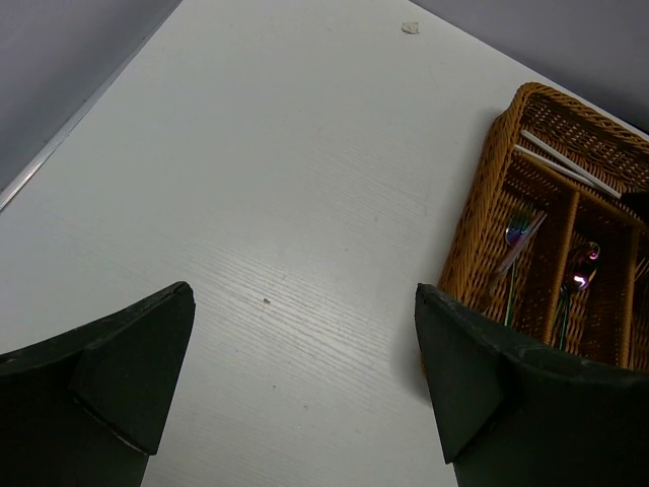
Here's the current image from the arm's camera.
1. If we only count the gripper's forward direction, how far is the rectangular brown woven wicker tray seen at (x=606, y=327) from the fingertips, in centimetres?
12.4
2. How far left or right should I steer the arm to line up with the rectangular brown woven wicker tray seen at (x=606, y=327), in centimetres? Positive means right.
31.9
